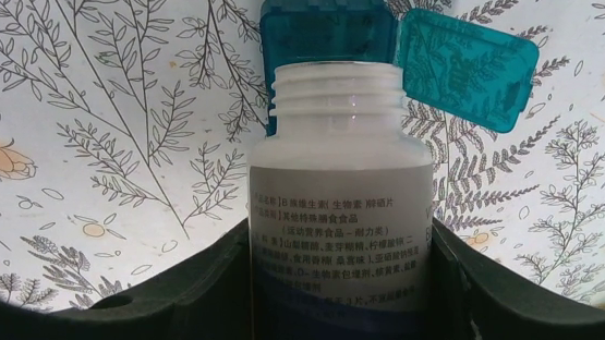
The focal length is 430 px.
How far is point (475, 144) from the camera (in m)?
0.19
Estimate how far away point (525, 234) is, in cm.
24.2
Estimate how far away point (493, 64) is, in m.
0.12
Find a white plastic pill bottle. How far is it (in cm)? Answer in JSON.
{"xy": [341, 181], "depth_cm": 9.7}
